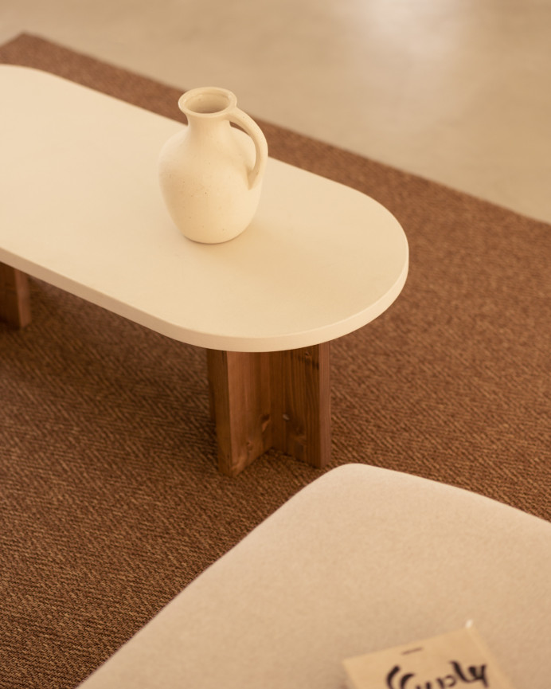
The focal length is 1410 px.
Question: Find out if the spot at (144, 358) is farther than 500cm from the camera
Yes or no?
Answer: no

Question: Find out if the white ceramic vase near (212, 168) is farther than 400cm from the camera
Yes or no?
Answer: no

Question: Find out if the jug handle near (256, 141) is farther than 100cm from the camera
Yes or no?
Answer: yes

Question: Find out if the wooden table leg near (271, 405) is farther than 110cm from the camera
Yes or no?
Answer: yes

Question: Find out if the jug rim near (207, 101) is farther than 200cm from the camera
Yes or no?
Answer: yes

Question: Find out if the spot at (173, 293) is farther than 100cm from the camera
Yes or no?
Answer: yes

